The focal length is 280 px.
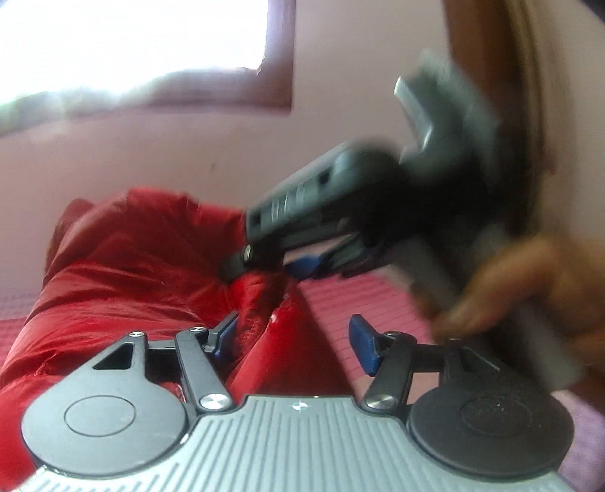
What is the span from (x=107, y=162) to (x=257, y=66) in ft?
1.03

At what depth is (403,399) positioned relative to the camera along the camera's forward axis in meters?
0.06

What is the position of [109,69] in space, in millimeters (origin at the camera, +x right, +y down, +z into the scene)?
(-357, -342, 352)

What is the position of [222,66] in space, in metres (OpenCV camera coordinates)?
(-0.146, -0.344, 0.428)

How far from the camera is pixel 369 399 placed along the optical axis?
0.206ft

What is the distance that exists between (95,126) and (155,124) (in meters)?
0.11

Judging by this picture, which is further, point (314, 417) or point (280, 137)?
point (280, 137)

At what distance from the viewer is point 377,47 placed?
51.5 centimetres

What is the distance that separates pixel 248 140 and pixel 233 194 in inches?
3.88

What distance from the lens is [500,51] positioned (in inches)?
27.35

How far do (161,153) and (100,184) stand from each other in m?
0.12

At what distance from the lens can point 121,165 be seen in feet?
1.27

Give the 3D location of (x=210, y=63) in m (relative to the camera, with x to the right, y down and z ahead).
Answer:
(-0.169, -0.353, 0.423)

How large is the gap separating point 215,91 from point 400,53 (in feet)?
1.51

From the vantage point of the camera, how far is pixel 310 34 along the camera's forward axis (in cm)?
45.4

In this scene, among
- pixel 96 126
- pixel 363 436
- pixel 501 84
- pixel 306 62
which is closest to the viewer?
pixel 363 436

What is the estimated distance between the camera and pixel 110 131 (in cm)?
36.5

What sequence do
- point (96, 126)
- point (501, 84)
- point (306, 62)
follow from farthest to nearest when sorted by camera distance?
point (501, 84), point (306, 62), point (96, 126)

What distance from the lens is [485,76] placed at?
683 millimetres

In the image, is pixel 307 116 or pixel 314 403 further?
pixel 307 116

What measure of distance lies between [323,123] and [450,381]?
0.53 m

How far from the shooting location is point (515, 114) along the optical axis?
775 mm

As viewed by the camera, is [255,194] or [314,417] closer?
[314,417]
